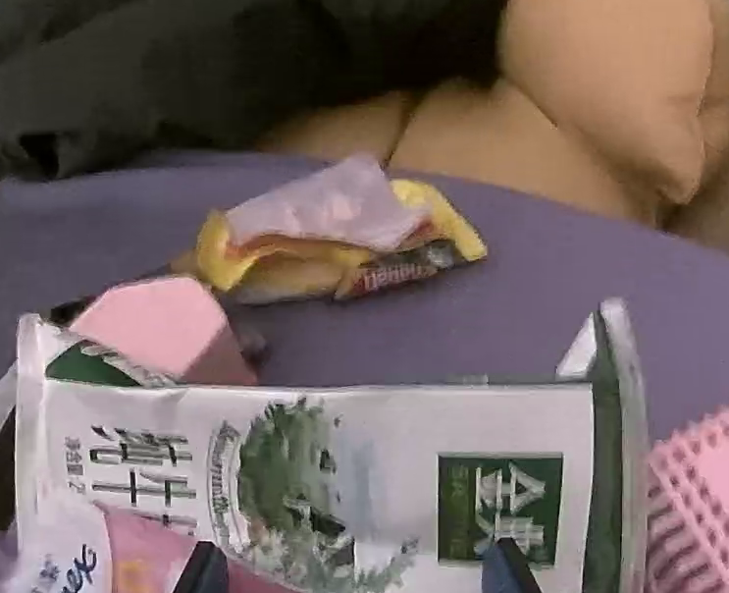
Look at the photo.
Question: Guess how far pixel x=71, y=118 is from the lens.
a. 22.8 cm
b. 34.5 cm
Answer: b.

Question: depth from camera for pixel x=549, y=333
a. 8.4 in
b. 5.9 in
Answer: a.

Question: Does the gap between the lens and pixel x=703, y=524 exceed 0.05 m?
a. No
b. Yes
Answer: b.

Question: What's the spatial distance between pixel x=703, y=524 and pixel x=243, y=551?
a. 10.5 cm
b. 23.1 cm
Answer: a.

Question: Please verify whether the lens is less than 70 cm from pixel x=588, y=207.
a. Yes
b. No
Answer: a.

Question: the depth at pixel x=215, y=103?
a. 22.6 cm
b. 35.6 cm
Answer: b.

